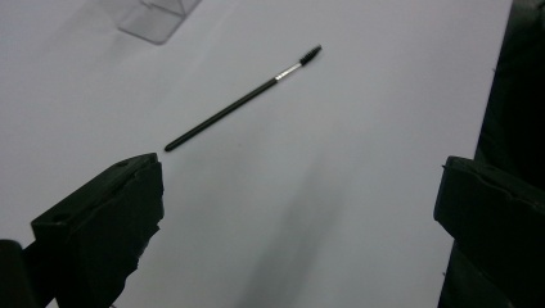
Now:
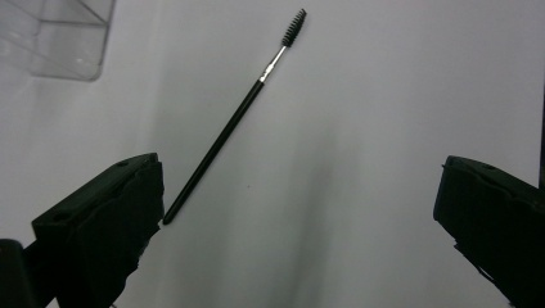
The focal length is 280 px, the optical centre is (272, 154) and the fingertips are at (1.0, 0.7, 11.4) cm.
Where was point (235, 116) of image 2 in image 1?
[247, 96]
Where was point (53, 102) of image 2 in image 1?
[122, 49]
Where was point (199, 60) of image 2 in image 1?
[237, 54]
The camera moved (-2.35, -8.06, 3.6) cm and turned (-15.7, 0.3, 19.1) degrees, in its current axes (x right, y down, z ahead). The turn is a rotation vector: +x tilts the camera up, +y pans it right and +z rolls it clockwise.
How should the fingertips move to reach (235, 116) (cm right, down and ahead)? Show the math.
In image 1: (247, 96)
Lens distortion: small
Without the rotation = (247, 96) rotated by (15.7, -0.3, -19.1) degrees = (210, 24)
Shift in y = 24 − 116 = -92 px
Pixels from centre = 24 − 154 = -130 px
Depth = (focal length × move down − pixels from centre × move ahead) / shift = (280 × (-8.06) − (-130) × 3.6) / (-92) = (-2256.8 − (-468)) / (-92) = -1788.8 / (-92) = 19.4 cm
Right of the camera = (x − centre x) × depth / focal length = (235 − 272) × 19.4 / 280 = -2.6 cm
Down from the camera = (y − centre y) × depth / focal length = (116 − 154) × 19.4 / 280 = -2.6 cm
From the fingertips = (right, down, depth) − fingertips = (-2.6, -2.6, 19.4) − (1.0, 0.7, 11.4) = (-3.6, -3.3, 8.0) cm
Would closing now pinch that exact spot? no
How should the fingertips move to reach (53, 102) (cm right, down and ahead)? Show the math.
In image 1: (122, 49)
Lens distortion: small
Without the rotation = (122, 49) rotated by (15.7, -0.3, -19.1) degrees = (58, 17)
Shift in y = 17 − 102 = -85 px
Pixels from centre = 17 − 154 = -137 px
Depth = (focal length × move down − pixels from centre × move ahead) / shift = (280 × (-8.06) − (-137) × 3.6) / (-85) = (-2256.8 − (-493.2)) / (-85) = -1763.6 / (-85) = 20.7 cm
Right of the camera ≈ -16.4 cm
Down from the camera ≈ -3.9 cm
From the fingertips = (right, down, depth) − fingertips = (-16.4, -3.9, 20.7) − (1.0, 0.7, 11.4) = (-17.4, -4.6, 9.3) cm
Would closing now pinch that exact spot? no
